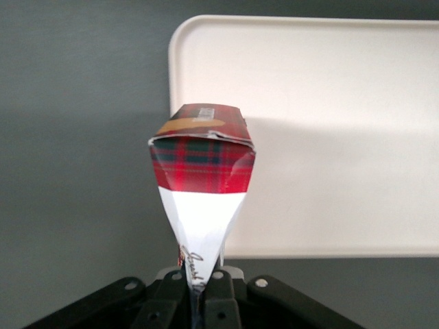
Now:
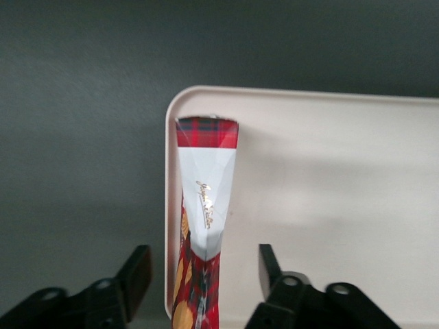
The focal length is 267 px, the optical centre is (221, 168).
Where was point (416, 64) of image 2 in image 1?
out of view
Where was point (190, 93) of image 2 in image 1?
[192, 24]
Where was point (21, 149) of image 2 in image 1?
[34, 88]
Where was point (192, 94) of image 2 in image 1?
[194, 25]
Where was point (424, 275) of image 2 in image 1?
[417, 201]
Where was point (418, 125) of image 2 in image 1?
[421, 52]
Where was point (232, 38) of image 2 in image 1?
out of view
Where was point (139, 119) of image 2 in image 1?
[145, 54]
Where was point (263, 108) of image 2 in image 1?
[267, 39]
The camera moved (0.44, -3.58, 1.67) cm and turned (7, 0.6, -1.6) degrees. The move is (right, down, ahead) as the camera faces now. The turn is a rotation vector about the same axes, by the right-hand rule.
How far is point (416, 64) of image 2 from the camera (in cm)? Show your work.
Same point in image 1: out of view, so can't triangulate
Depth ≈ 25.9 cm
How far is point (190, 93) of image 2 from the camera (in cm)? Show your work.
Same point in image 1: (192, 24)
Lens distortion: small
Corrected for the turn = (192, 24) rotated by (-7, -0.6, 1.6) degrees = (194, 63)
Parallax in y = 63 − 93 = -30 px
Pixels from centre = 63 − 168 = -105 px
Depth = (focal length × move down − pixels from centre × move ahead) / parallax = (267 × (-3.58) − (-105) × 1.67) / (-30) = (-955.86 − (-175.35)) / (-30) = -780.51 / (-30) = 26.0 cm
